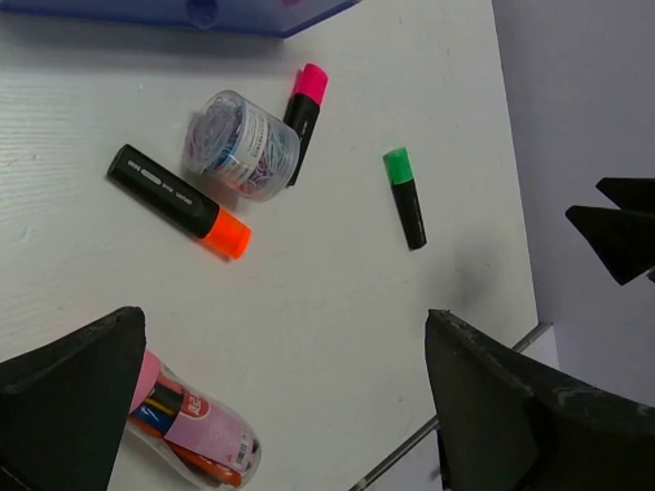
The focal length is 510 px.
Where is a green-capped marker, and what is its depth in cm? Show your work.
Location: (396, 161)
Opposite edges: (394, 151), (418, 248)
Size in the image = √((418 − 394)² + (248 − 151)²) = 100 px
Actual size ≈ 10.4 cm
Depth = focal length × actual size ÷ size in the image = 510 × 10.4 ÷ 100 = 53.0 cm
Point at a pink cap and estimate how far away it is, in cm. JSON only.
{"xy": [313, 80], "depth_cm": 42.3}
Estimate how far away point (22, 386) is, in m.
0.09
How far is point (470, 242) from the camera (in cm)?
64.0
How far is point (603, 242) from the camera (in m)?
0.44
